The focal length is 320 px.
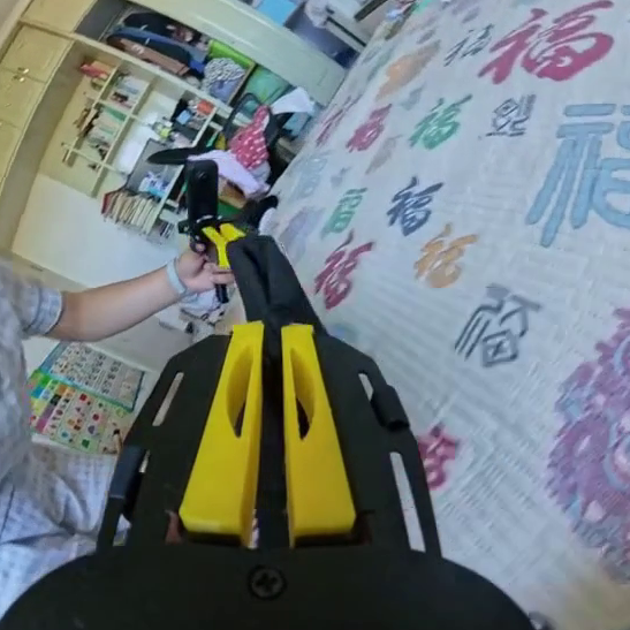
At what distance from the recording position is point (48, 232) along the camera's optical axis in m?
2.222

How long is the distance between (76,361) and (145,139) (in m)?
1.810

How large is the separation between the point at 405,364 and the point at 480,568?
16.3 cm

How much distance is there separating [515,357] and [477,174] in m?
0.186

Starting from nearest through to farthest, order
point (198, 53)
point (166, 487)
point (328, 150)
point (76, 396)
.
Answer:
point (166, 487) → point (328, 150) → point (76, 396) → point (198, 53)

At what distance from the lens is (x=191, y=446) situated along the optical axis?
6.9 centimetres

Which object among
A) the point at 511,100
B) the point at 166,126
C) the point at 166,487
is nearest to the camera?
the point at 166,487

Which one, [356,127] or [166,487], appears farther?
[356,127]

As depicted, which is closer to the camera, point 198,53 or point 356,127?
point 356,127

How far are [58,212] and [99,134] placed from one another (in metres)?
0.788

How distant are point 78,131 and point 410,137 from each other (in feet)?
9.268

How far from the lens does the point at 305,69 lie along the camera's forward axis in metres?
1.959

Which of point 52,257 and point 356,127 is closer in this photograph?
point 356,127

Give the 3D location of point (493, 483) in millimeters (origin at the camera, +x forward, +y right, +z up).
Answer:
(163, 109, -97)

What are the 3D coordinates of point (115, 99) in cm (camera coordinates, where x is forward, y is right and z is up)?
(193.1, -150.4, 174.3)

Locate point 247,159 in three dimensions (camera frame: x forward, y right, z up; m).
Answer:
(1.250, -0.269, 0.652)

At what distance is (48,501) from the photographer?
0.350 meters

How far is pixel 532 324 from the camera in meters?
0.187

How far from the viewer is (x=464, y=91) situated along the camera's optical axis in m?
0.342

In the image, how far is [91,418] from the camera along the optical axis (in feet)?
4.676

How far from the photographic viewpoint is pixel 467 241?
262mm

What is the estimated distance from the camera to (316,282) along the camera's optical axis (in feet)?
1.504

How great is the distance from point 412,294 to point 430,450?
13.9 centimetres
